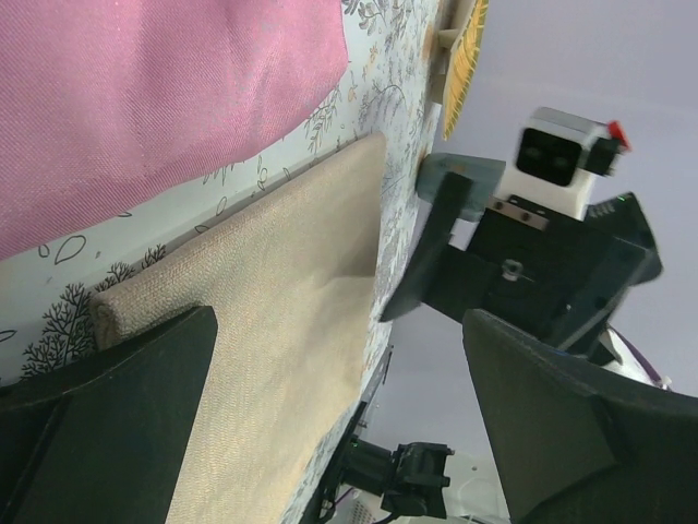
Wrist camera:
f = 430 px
**is point x=316, y=465 nearer to camera compared to point x=412, y=176
[a] No
[b] Yes**
b

**is point x=20, y=88 nearer to camera compared to point x=286, y=31
[a] Yes
[b] No**
a

**is point x=454, y=100 nearer to camera compared to point x=254, y=310
[a] Yes
[b] No**
b

**what is distance of point x=178, y=161 to the camera
[a] 0.052m
[b] 0.094m**
b

**Taking depth into account, what's the distance between point x=178, y=161 and point x=454, y=100?
[a] 0.248m
[b] 0.118m
[c] 0.520m
[d] 1.090m**
c

